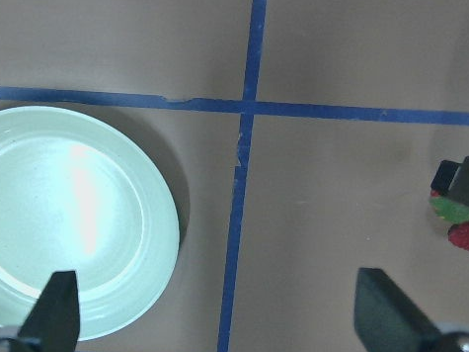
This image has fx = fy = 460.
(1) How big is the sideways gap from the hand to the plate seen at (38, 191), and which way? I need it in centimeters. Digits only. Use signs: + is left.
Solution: 12.9
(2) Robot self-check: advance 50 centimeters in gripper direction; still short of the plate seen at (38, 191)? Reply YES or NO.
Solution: NO
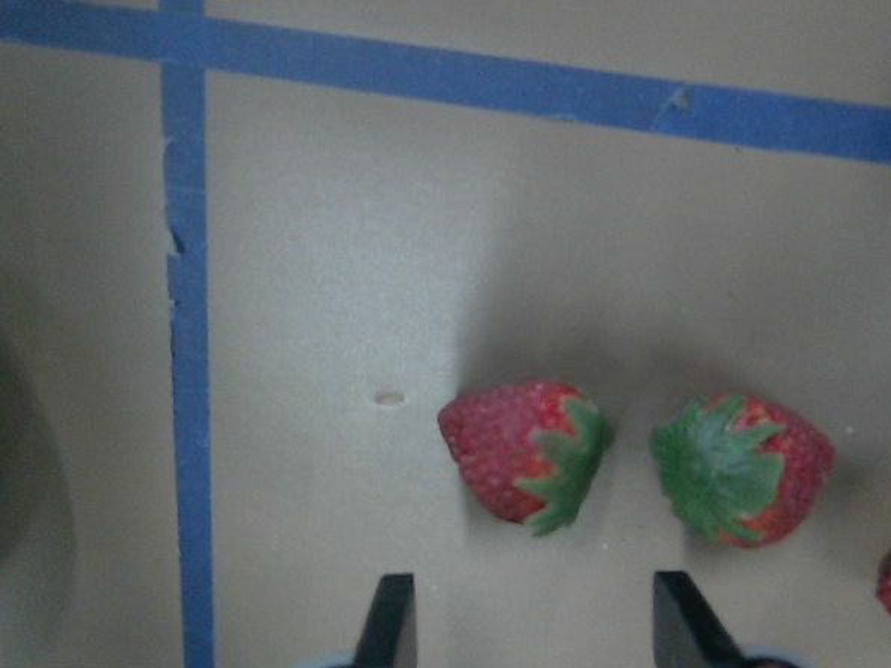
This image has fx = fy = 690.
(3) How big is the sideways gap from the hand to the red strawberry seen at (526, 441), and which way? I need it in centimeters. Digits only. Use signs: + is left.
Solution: 0.3
